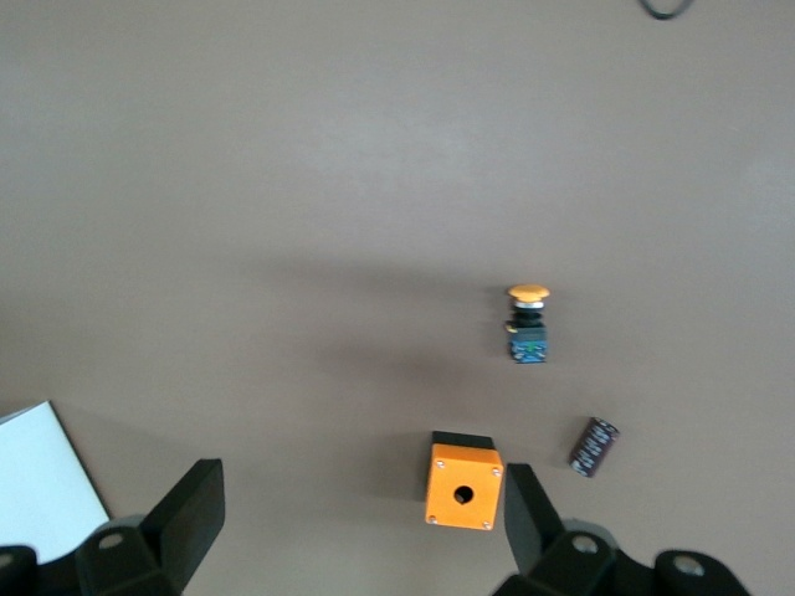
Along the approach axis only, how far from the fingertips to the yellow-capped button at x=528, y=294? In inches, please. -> About 13.3 inches.
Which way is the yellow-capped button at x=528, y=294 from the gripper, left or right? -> Right.
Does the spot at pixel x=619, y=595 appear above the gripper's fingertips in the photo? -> No.
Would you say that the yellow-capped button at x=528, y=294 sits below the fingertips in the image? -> No.
